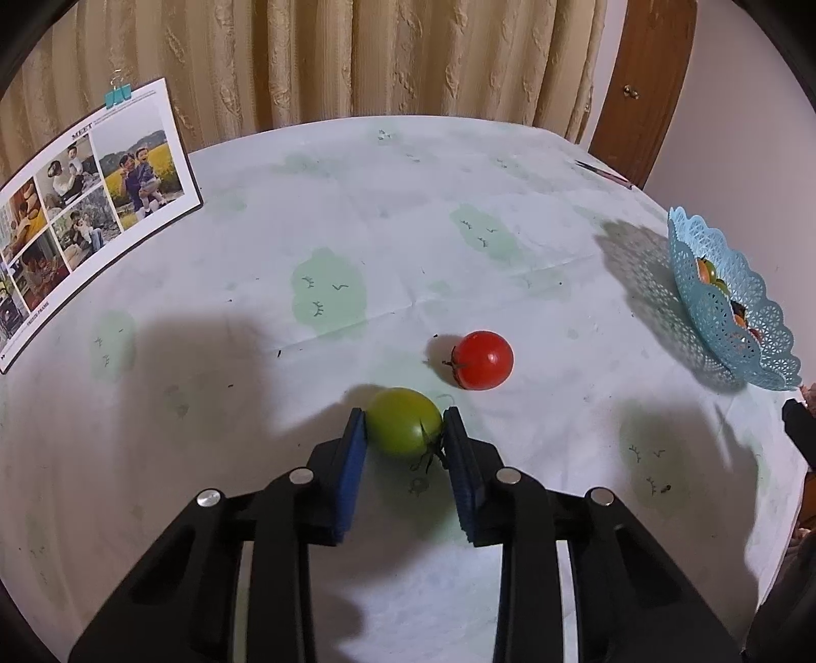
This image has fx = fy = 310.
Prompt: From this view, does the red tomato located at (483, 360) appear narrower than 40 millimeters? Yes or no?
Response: Yes.

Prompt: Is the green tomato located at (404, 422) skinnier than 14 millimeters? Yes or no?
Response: No.

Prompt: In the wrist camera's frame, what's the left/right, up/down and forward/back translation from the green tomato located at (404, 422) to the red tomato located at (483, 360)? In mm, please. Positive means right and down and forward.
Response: +34, -21, +20

